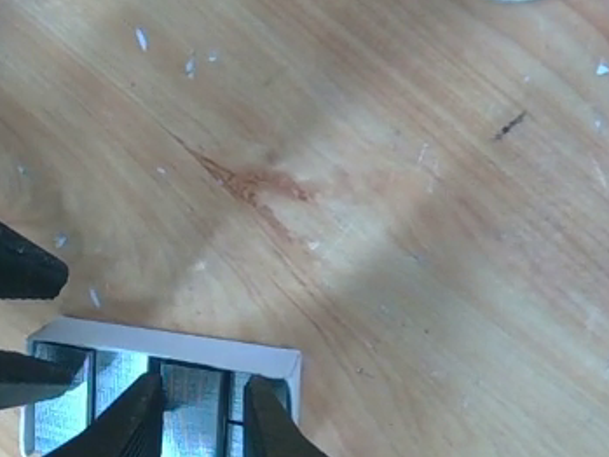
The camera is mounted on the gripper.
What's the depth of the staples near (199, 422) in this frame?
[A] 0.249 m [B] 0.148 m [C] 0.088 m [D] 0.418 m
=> [B] 0.148 m
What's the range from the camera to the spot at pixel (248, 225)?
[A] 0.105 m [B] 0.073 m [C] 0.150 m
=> [C] 0.150 m
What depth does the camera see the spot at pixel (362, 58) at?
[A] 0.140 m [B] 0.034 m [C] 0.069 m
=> [A] 0.140 m
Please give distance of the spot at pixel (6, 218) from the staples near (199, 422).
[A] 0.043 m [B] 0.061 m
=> [B] 0.061 m
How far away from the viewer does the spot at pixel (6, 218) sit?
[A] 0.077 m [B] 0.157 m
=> [B] 0.157 m
